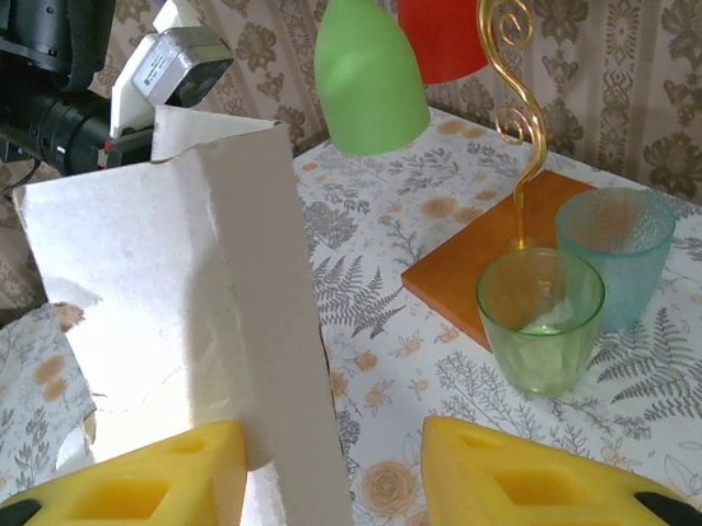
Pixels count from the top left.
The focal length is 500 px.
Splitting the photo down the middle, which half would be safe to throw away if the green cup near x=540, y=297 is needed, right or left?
left
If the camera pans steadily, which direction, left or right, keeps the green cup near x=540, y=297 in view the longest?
right
